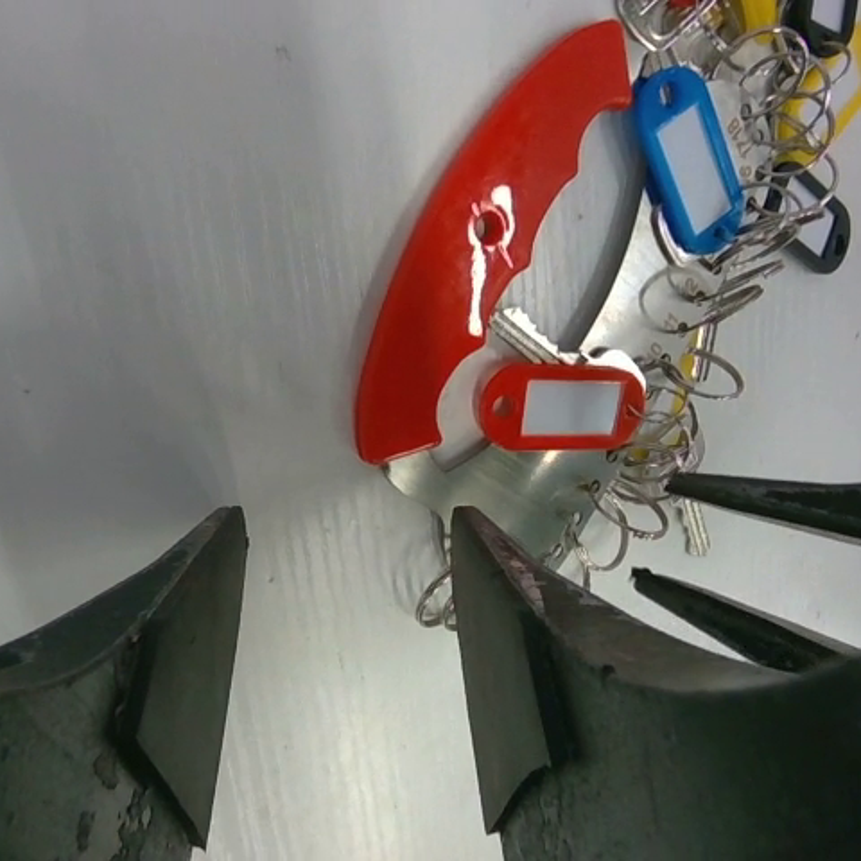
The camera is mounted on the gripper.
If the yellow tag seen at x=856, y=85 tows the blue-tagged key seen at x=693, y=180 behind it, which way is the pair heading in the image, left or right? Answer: right
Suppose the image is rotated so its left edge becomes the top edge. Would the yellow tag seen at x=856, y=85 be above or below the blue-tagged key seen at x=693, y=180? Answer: below
